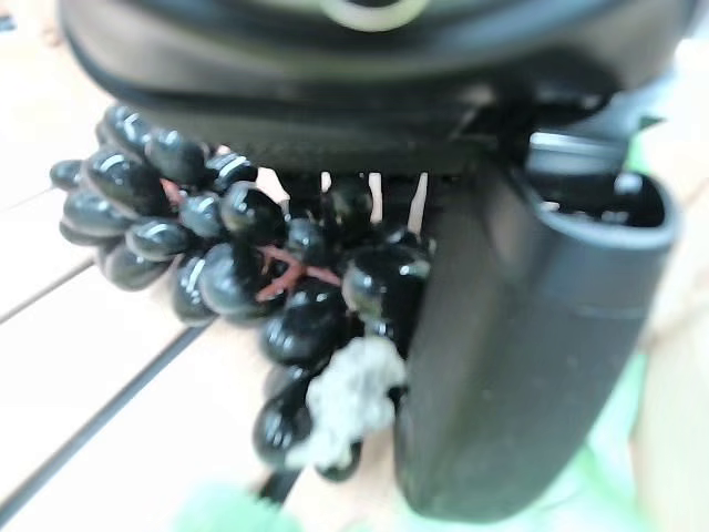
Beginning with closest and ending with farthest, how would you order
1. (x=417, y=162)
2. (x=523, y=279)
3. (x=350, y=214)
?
(x=523, y=279)
(x=417, y=162)
(x=350, y=214)

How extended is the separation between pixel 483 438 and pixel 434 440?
0.050 feet

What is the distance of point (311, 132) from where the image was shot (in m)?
0.062

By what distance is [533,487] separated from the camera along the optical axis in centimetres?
7.3

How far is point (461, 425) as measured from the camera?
0.065 metres

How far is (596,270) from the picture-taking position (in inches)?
1.93

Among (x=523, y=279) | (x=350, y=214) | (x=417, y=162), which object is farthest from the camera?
(x=350, y=214)

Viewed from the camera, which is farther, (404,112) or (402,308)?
(402,308)

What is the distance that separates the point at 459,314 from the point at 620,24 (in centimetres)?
5.3

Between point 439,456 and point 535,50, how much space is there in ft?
0.274

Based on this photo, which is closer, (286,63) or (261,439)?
(286,63)

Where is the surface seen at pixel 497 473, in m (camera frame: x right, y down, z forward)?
(0.027, 0.043, 0.073)

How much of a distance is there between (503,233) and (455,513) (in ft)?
0.221

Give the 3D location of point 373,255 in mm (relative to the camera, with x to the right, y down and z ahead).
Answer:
(0, -6, 87)

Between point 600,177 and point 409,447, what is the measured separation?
73 millimetres

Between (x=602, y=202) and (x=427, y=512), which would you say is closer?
(x=602, y=202)

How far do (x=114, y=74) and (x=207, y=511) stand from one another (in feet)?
0.361

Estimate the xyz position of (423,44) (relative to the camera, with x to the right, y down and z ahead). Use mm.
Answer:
(9, -41, 59)

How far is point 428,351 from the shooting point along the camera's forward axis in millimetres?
73

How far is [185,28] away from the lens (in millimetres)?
52

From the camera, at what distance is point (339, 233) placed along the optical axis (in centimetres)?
10.6

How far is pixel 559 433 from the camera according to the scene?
0.061m

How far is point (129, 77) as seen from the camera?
0.058 metres
